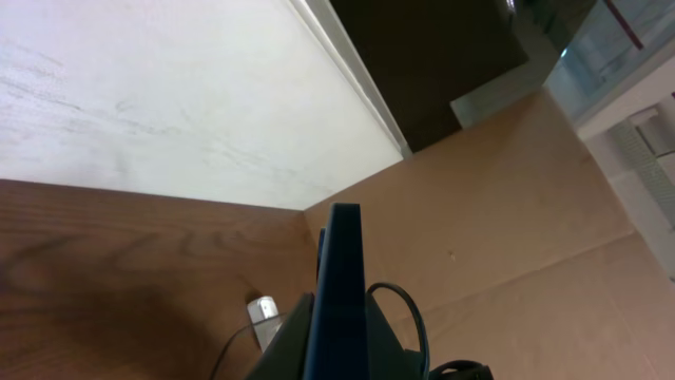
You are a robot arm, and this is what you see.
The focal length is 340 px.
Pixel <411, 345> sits 0.929 m from the camera.
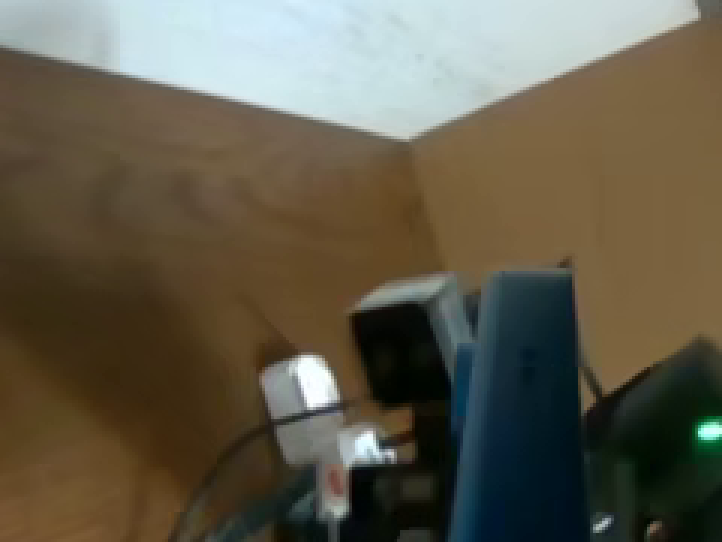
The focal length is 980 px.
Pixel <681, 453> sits 0.364 m from the camera.
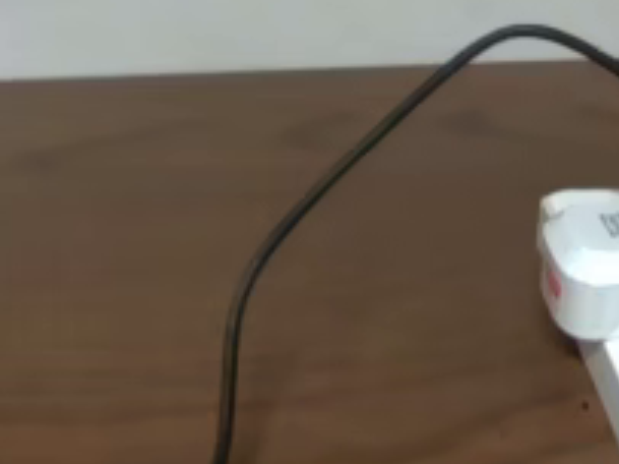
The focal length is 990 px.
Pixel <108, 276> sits 0.442 m from the camera.
